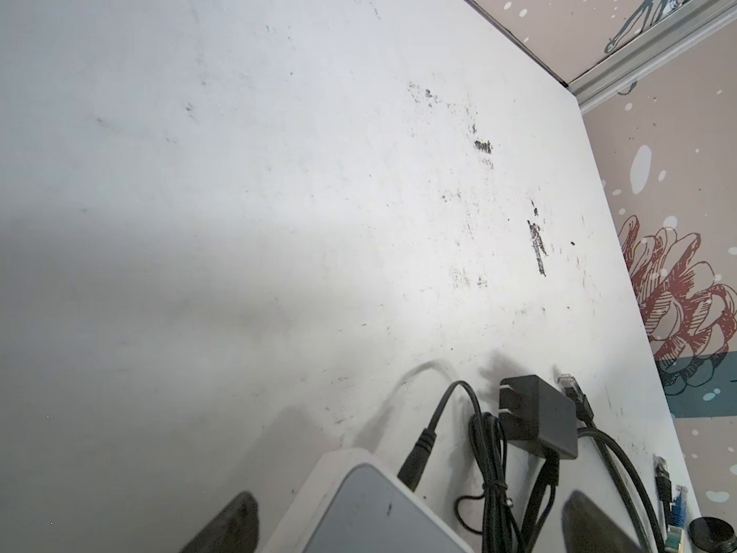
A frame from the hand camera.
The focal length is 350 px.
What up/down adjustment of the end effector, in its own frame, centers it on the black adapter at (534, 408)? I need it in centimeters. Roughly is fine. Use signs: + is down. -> 5
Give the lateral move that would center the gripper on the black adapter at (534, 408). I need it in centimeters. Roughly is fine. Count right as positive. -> 7
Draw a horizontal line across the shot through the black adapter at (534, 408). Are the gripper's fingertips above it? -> no
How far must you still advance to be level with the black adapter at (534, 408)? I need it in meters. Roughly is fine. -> 0.09
